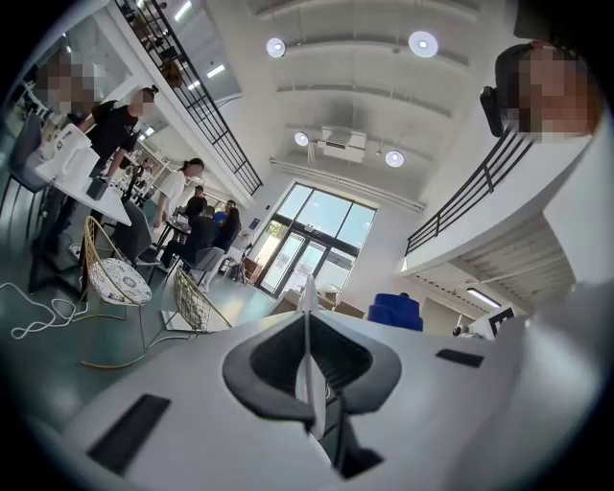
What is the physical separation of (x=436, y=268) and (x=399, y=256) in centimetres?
133.4

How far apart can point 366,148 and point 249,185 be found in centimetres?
452.2

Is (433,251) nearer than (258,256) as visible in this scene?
Yes

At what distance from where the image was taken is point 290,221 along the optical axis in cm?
525.5

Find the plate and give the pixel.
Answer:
(308, 357)

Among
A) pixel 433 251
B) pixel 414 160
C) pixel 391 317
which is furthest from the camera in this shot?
pixel 414 160

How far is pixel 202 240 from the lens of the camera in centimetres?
177.6

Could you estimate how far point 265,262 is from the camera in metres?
4.835

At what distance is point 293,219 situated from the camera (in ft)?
17.279

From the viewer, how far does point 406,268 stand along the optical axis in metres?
2.949

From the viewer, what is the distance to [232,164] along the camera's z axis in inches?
165.08

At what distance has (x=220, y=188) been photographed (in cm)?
475.0

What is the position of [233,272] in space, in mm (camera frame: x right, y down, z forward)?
(-2106, 869, 3945)

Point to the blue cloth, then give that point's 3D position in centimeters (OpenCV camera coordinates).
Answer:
[395,312], at (11.7, 9.0, 16.1)

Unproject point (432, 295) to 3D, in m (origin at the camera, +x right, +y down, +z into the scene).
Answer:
(3.645, 1.520, 3.257)

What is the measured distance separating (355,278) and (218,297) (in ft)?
11.114

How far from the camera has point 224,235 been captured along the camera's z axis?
2.191 m

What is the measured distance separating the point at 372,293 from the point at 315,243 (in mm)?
2353

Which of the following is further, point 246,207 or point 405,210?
point 246,207
